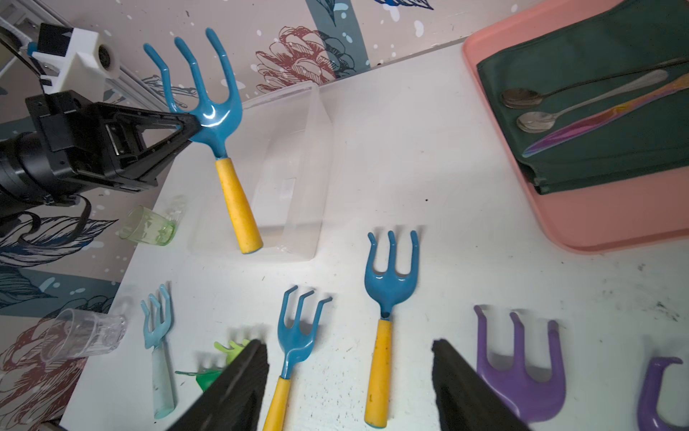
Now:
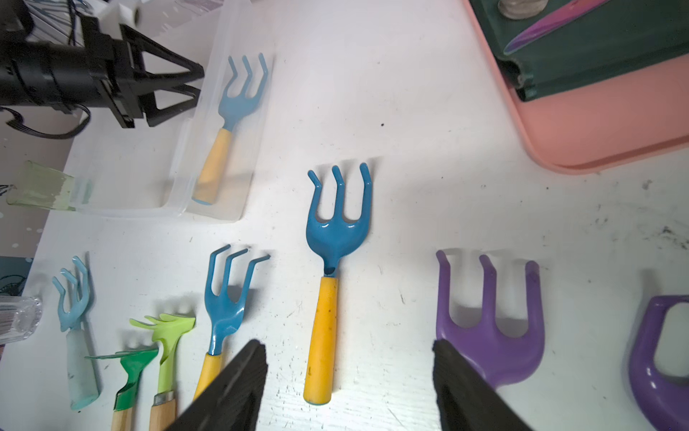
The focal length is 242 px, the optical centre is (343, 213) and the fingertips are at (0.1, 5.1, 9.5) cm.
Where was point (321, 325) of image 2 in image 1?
[379, 360]
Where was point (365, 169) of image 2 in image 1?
[414, 235]
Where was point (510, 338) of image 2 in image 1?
[537, 382]
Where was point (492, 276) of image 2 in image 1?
[520, 330]
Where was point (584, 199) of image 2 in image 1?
[592, 274]
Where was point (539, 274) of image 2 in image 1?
[559, 332]
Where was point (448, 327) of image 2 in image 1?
[487, 369]
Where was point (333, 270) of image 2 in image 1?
[388, 315]
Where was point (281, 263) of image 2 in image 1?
[341, 305]
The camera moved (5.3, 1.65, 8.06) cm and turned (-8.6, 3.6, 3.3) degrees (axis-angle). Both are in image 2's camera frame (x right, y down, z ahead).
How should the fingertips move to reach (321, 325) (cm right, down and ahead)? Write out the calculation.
In image 1: (379, 360)
Lens distortion: small
Corrected for the turn = (379, 360) rotated by (8.6, -3.6, -3.3) degrees = (368, 312)
Parallax in x = 368 − 321 = 47 px
Pixels from centre = 368 − 343 = 25 px
Depth = (focal length × move right − pixels from centre × move ahead) / parallax = (242 × 5.3 − 25 × 8.06) / 47 = (1282.6 − 201.5) / 47 = 1081.1 / 47 = 23.0 cm
Right of the camera ≈ -2.2 cm
Down from the camera ≈ 9.9 cm
From the fingertips = (right, down, depth) − fingertips = (-2.2, 9.9, 23.0) − (0.1, 5.1, 9.5) = (-2.3, 4.8, 13.5) cm
Between the fingers? no
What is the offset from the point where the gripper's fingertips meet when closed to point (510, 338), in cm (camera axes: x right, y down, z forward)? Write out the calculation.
In image 1: (537, 382)
Lens distortion: small, but non-square pixels can throw off triangulation
Depth by eye ≈ 18.0 cm
Right of the camera ≈ 12.4 cm
Down from the camera ≈ 8.7 cm
From the fingertips = (right, down, depth) − fingertips = (12.4, 8.7, 18.0) − (0.1, 5.1, 9.5) = (12.3, 3.6, 8.5) cm
Between the fingers? no
